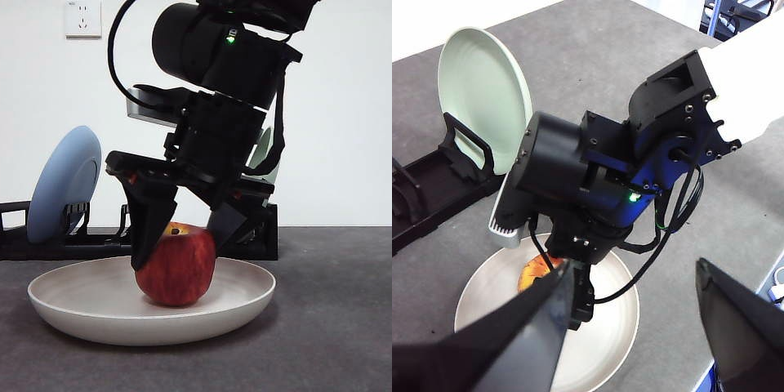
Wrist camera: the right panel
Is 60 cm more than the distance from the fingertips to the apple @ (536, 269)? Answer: yep
